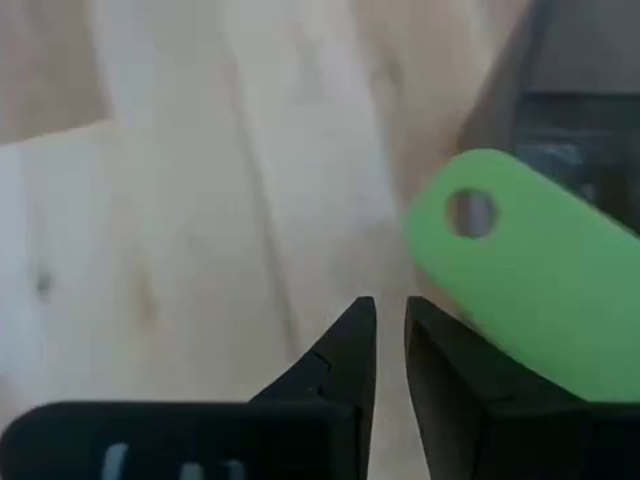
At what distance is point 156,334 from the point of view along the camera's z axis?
0.480ft

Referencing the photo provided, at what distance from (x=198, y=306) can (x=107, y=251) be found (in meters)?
0.036

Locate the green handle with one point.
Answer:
(559, 294)

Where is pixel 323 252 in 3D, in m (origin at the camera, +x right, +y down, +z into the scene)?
(0.001, 0.004, 0.146)

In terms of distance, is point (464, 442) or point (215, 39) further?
point (215, 39)

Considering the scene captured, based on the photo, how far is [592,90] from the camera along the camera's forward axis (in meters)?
0.142

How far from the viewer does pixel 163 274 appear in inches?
5.82

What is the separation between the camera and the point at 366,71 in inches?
5.91

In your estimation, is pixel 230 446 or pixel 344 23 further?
pixel 344 23

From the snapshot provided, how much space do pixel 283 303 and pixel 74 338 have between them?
7.0 cm

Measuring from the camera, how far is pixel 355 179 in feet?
0.482

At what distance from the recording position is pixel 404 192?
14.6 cm

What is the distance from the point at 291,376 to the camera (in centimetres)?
6.6

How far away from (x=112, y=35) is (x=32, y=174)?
0.183 feet

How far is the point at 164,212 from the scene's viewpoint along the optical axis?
0.491ft

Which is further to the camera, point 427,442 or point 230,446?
point 427,442

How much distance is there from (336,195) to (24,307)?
0.111m

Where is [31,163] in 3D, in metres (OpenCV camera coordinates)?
(-0.099, -0.026, 0.154)
